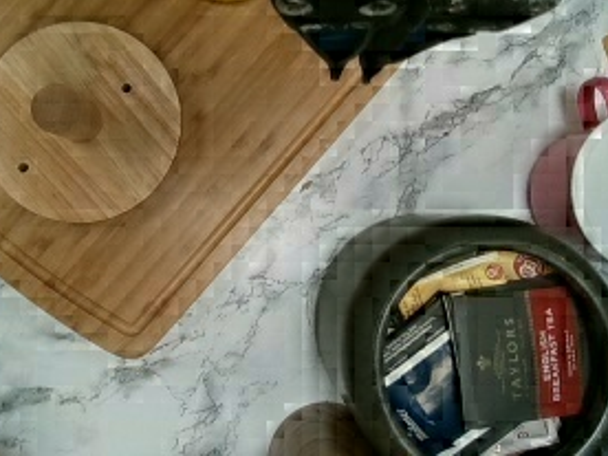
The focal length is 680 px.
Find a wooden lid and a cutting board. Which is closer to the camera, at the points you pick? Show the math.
Wooden lid: pixel (78, 102), depth ≈ 41.6 cm
Cutting board: pixel (117, 272), depth ≈ 50.0 cm
Comparison: 41.6 < 50.0
Closer: wooden lid
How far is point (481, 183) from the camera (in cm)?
52.4
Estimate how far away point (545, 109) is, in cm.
52.7
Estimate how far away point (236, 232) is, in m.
0.502
